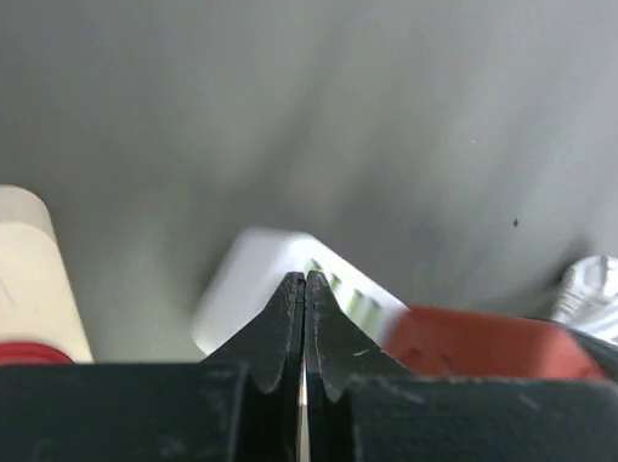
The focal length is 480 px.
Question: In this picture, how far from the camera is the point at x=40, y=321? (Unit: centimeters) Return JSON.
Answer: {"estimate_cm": 11.3}

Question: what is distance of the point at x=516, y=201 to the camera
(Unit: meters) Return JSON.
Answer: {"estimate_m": 0.264}

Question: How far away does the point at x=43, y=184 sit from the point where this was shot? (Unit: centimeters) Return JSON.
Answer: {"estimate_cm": 13.0}

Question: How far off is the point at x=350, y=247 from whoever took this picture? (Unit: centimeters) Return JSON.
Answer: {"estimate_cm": 20.6}

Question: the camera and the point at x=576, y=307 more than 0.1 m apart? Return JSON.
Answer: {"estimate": true}

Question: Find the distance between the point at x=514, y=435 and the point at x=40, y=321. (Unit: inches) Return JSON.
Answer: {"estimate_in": 4.5}

